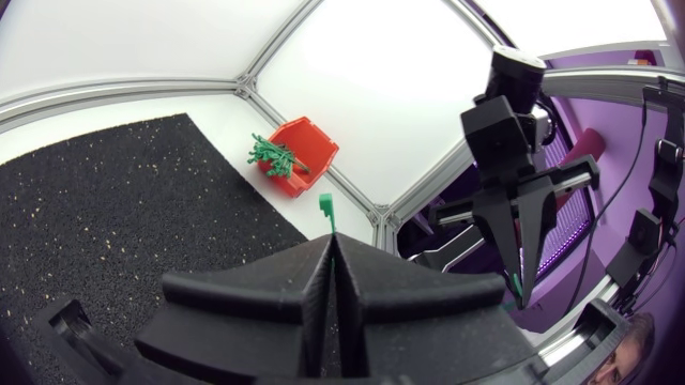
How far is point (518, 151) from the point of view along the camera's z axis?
0.482ft

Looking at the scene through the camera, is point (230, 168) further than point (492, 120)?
Yes

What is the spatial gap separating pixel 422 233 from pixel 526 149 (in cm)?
127.6

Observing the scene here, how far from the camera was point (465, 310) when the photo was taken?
3.7 cm

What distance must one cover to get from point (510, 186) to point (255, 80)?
0.85m

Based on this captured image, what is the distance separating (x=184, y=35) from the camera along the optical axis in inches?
16.43

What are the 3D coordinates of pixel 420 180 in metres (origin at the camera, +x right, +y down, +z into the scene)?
(0.301, 0.020, 0.796)

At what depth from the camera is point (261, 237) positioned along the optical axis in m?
0.40

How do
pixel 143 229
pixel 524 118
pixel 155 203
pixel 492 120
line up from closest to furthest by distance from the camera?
pixel 492 120 < pixel 524 118 < pixel 143 229 < pixel 155 203

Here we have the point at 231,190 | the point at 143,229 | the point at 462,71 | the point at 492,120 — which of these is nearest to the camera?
the point at 492,120

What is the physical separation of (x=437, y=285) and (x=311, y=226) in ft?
1.76

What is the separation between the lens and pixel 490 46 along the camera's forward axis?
0.61 metres

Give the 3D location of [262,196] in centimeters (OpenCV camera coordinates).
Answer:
(-15.1, 4.7, 50.9)

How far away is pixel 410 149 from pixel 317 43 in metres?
0.48

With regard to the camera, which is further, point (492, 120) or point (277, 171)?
point (277, 171)

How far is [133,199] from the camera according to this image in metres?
0.25

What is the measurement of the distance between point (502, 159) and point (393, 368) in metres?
0.18

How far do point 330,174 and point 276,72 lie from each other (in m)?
0.41

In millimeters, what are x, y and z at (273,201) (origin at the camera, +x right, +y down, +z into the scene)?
(-131, 60, 524)

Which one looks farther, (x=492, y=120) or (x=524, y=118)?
(x=524, y=118)

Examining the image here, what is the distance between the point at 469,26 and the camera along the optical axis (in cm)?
61.0

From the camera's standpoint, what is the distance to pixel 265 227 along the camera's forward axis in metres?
0.43

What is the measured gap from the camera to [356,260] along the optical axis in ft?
0.22
